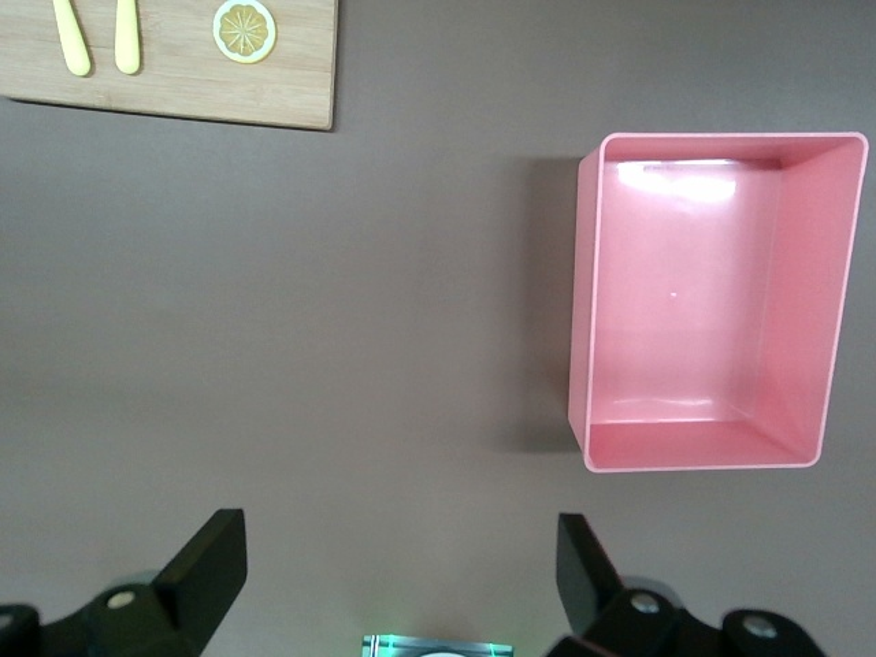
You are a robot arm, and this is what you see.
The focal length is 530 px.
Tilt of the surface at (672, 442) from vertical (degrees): 3
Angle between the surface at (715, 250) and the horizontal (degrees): 0
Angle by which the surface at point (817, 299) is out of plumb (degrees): 4
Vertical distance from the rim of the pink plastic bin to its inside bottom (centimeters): 9.7
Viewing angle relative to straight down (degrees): 12
